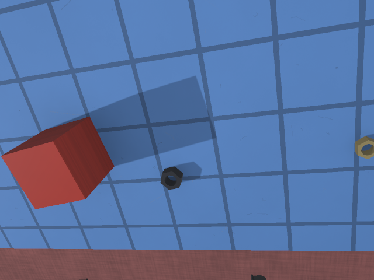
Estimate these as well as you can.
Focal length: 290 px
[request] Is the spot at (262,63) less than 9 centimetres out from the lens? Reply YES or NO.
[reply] NO
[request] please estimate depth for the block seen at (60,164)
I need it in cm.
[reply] 20.5 centimetres
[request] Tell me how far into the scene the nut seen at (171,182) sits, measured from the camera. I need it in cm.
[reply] 24.5 centimetres
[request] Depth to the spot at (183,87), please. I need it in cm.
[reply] 21.2 centimetres
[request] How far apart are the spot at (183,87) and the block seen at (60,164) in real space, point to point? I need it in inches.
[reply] 4.0 inches
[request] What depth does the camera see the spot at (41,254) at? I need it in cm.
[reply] 33.0 centimetres
